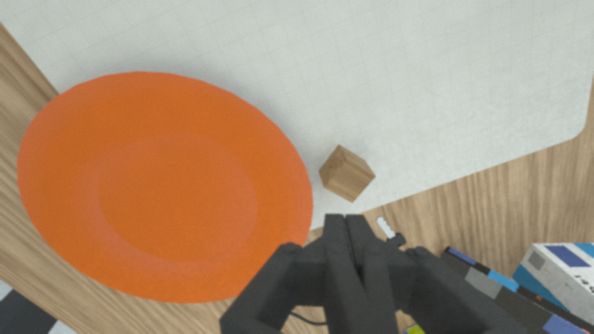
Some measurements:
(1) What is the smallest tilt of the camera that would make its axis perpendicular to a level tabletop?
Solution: About 28°
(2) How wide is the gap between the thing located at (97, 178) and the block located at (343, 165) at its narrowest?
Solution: About 0.4 inches
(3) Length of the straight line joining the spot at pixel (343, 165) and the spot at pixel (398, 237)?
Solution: About 5.2 inches
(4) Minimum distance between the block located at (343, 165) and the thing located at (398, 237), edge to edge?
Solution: About 2.2 inches
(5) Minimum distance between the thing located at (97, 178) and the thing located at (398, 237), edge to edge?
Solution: About 2.8 inches
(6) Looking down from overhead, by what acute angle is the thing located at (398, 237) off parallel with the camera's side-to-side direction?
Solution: About 55°
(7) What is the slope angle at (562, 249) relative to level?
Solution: About 90°
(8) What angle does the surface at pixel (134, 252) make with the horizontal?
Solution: About 17°
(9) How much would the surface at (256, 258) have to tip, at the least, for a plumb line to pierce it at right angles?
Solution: About 10°
